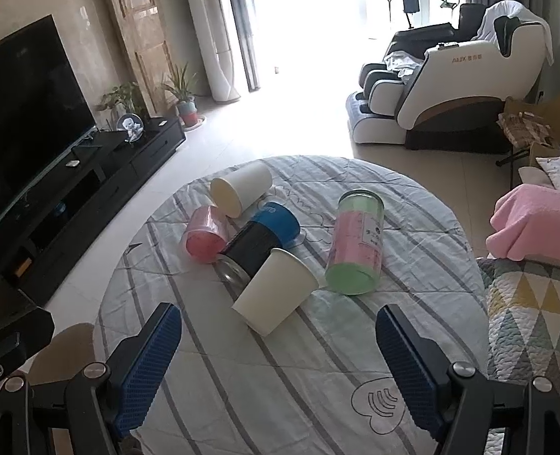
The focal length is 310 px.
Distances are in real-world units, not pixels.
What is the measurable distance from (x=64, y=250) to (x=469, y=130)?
247.5cm

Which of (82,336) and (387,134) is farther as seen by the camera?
(387,134)

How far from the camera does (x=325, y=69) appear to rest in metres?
2.814

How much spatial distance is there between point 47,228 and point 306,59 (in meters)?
2.739

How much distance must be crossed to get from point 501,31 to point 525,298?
150.0 centimetres

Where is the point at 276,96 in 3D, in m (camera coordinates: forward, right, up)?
(2.620, -0.032, 1.188)

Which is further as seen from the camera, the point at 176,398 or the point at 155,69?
the point at 155,69

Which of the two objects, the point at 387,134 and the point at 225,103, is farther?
the point at 225,103

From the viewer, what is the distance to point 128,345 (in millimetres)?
85

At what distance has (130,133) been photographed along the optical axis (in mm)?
1770

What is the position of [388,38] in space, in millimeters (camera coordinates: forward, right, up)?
(2268, 974, 1698)

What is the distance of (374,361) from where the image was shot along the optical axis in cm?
30.8

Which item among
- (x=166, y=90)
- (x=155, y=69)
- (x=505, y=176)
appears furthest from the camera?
(x=166, y=90)

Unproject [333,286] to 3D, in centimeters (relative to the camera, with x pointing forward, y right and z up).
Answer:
(37.3, 6.6, -7.2)

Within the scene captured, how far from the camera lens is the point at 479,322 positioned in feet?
1.038

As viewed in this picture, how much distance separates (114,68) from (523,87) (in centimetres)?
274.5

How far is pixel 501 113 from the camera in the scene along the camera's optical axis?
137.7 centimetres

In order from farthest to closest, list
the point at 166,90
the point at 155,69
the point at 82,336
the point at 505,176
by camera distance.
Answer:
1. the point at 166,90
2. the point at 155,69
3. the point at 505,176
4. the point at 82,336

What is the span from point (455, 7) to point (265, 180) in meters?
2.298

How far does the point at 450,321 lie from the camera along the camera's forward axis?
32.2 centimetres

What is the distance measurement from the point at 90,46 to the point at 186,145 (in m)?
1.069

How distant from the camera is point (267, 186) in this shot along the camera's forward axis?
51.2 centimetres

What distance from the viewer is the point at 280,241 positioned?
401 mm
